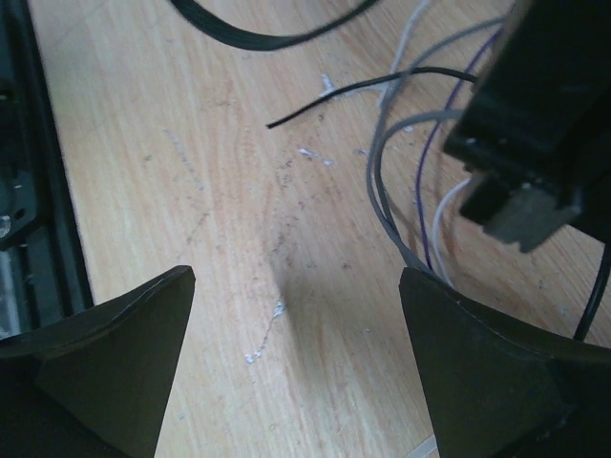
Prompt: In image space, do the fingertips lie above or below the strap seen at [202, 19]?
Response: Below.

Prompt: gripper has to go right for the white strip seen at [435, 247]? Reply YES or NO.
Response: YES.

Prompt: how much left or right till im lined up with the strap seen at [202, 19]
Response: Left 6.1 cm.

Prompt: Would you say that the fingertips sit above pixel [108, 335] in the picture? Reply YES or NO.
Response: YES.

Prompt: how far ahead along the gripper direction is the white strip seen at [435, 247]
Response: Roughly 1.8 cm.

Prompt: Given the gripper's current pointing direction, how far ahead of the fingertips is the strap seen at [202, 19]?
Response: Roughly 17.1 cm.

